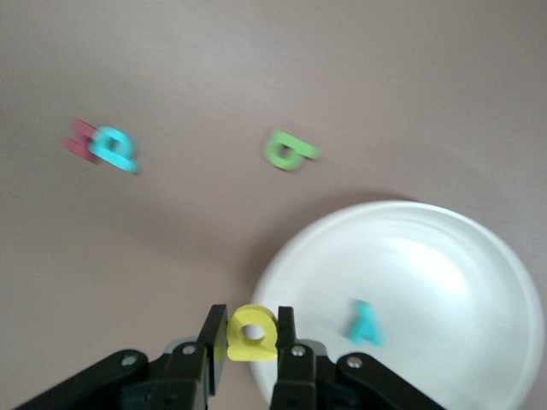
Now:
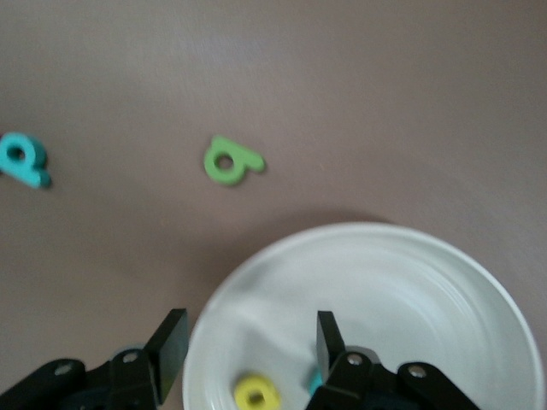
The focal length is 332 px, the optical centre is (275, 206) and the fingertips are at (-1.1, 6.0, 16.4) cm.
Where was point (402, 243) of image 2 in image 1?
[425, 216]
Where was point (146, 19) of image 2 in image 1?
[217, 32]
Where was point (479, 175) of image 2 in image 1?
[492, 161]
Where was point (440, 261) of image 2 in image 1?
[453, 229]
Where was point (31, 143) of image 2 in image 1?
[124, 138]
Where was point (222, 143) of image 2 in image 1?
[282, 137]
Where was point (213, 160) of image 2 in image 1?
[274, 150]
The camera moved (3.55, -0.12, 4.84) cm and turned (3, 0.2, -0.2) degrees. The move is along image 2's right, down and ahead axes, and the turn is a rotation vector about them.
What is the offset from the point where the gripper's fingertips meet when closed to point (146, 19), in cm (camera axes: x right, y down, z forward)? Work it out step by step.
Match in image 1: (217, 32)
Lens distortion: small
With the camera's turn undone = (217, 32) rotated by (-3, -0.2, 0.2) degrees = (218, 53)
Parallax in x = 218 - 146 = 72 px
Pixels from centre = 218 - 275 = -57 px
Depth = (focal length * move right - pixels from centre * move ahead) / parallax = (332 * 3.55 - (-57) * 4.84) / 72 = (1178.6 - (-275.88)) / 72 = 1454.48 / 72 = 20.2 cm
Right of the camera ~ -8.0 cm
Down from the camera ~ -11.5 cm
Offset = (right, down, depth) - fingertips = (-8.0, -11.5, 20.2) - (-1.1, 6.0, 16.4) = (-6.9, -17.5, 3.8) cm
Is that point where the fingertips would close? no
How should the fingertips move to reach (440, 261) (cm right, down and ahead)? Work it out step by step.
Match in image 1: (453, 229)
Lens distortion: small, but the shift is too small to rely on once the turn is undone
Estimated depth ~ 18.2 cm
Right of the camera = (x - centre x) * depth / focal length = (440 - 275) * 18.2 / 332 = 9.0 cm
Down from the camera = (y - centre y) * depth / focal length = (261 - 206) * 18.2 / 332 = 3.0 cm
Offset = (right, down, depth) - fingertips = (9.0, 3.0, 18.2) - (-1.1, 6.0, 16.4) = (10.1, -3.0, 1.8) cm
Is that point where the fingertips would close? no
